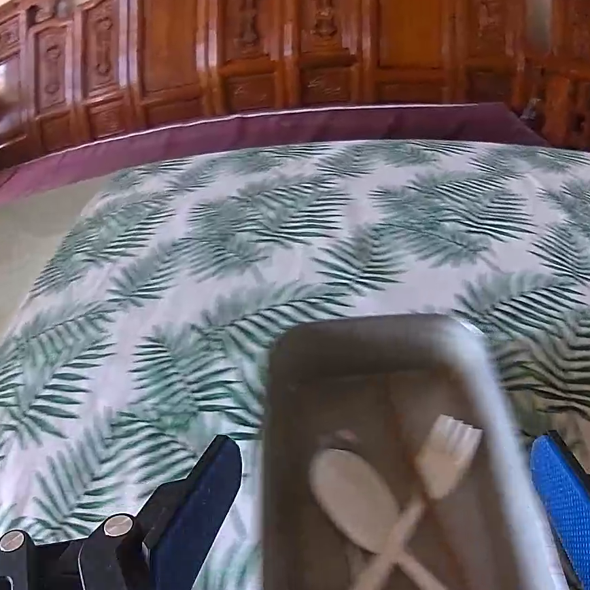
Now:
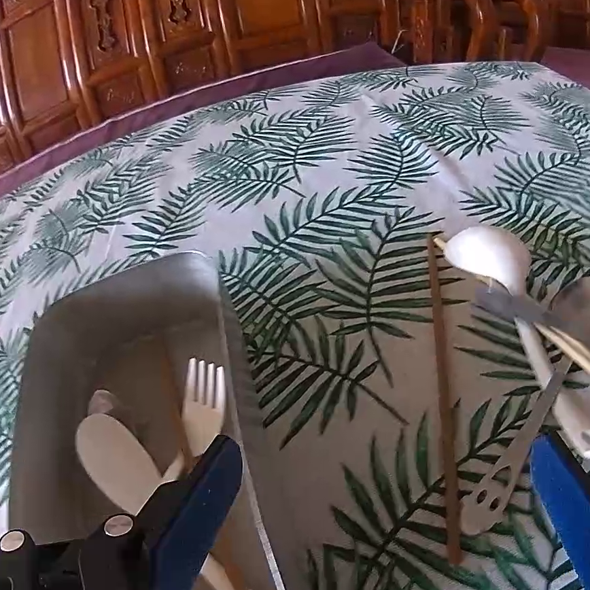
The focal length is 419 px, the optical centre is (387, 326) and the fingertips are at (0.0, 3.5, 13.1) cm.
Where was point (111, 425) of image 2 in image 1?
[356, 463]
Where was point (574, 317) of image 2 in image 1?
out of view
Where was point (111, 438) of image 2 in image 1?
[354, 474]
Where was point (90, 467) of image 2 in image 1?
[328, 501]
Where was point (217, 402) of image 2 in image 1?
[462, 456]
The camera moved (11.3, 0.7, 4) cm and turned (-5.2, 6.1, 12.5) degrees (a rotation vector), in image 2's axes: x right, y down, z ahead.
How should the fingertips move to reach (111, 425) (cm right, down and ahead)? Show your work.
In image 1: (356, 463)
Lens distortion: too large to triangulate
Estimated depth ≈ 17.1 cm
Right of the camera ≈ -13.7 cm
Down from the camera ≈ 4.9 cm
Offset = (right, down, depth) - fingertips = (-13.7, 4.9, 17.1) - (0.0, 3.5, 13.1) = (-13.7, 1.4, 4.0) cm
If I closed now, would that point be between the fingertips? no
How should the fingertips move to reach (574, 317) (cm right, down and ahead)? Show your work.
In image 1: out of view, so can't triangulate
Estimated depth ≈ 22.4 cm
Right of the camera ≈ 10.7 cm
Down from the camera ≈ -0.5 cm
Offset = (right, down, depth) - fingertips = (10.7, -0.5, 22.4) - (0.0, 3.5, 13.1) = (10.7, -4.0, 9.3) cm
If I closed now, would that point be between the fingertips? no
